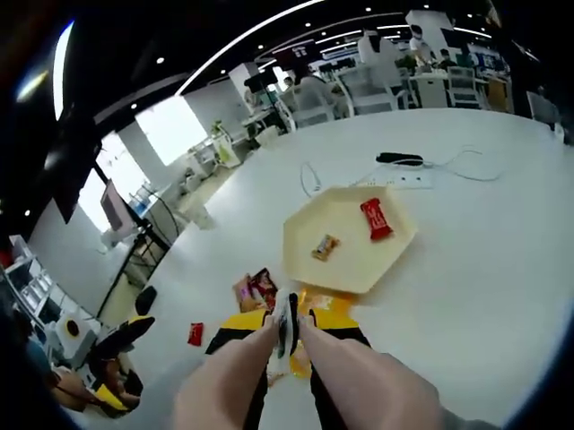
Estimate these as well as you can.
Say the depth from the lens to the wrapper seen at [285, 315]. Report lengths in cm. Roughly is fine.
12 cm
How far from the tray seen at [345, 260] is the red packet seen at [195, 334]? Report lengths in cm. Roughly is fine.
28 cm
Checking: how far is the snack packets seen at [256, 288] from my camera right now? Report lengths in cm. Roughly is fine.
28 cm
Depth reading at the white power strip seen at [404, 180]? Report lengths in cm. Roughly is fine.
33 cm
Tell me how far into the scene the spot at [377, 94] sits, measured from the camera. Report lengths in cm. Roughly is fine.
125 cm
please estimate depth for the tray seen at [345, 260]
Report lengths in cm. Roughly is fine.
26 cm
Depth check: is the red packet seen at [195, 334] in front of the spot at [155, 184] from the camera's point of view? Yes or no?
yes
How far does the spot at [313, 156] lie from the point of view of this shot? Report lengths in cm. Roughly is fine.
60 cm
